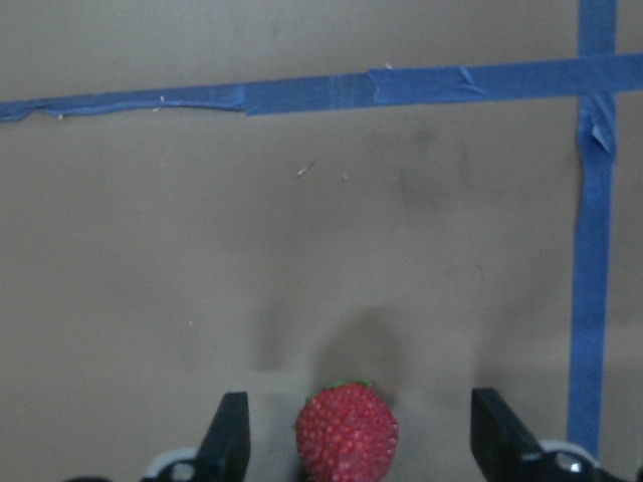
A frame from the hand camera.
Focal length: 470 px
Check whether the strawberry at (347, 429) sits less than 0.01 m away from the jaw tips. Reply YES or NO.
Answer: NO
